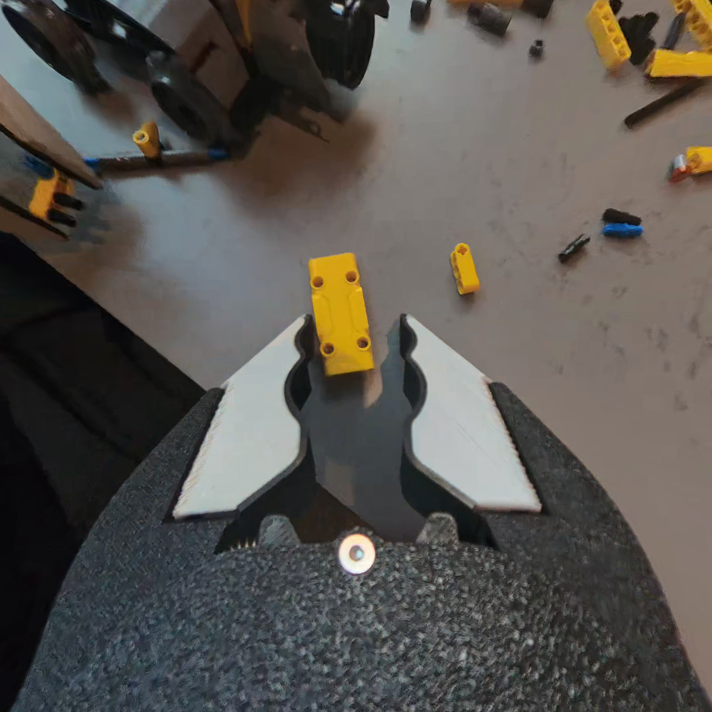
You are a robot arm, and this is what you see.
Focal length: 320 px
**Compute the depth of the spot at (81, 481) in camera coordinates. Reply in plain English.**
The camera depth at the spot at (81, 481) is 9.2 inches.

**Which is closer to the camera if you compare the spot at (432, 168) and the spot at (50, 281)? Reply in plain English.**
Depth-wise, of the spot at (432, 168) and the spot at (50, 281), the nearer is the spot at (432, 168).

**Work out how far the spot at (432, 168) is from the spot at (50, 281). Reply in plain English.**
The 3D distance between the spot at (432, 168) and the spot at (50, 281) comes to 13.1 inches.

**Which of these two is further from the camera: the spot at (309, 169), the spot at (401, 315)? Reply in plain English.**
When the spot at (309, 169) and the spot at (401, 315) are compared by camera distance, the farther is the spot at (309, 169).

**Quick one: depth of the spot at (317, 228)? Reply in plain English.**
Along the camera's viewing axis, the spot at (317, 228) is 6.4 inches out.

**does the spot at (463, 139) sit further than 10 inches away from the lens
Answer yes or no.**
no

